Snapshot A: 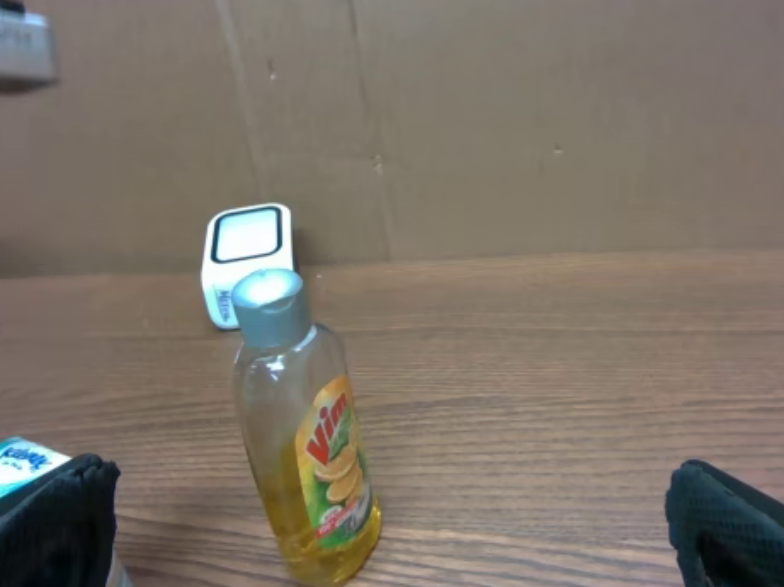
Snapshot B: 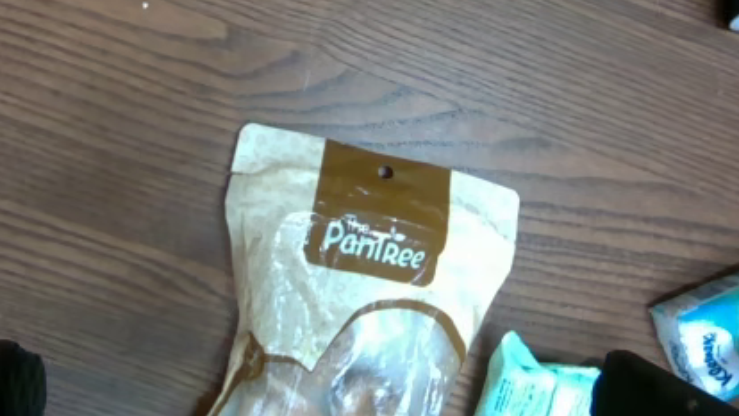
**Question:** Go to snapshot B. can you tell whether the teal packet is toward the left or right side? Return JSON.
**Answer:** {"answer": "right"}

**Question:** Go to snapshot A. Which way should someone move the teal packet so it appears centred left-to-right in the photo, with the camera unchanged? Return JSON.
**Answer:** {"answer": "right"}

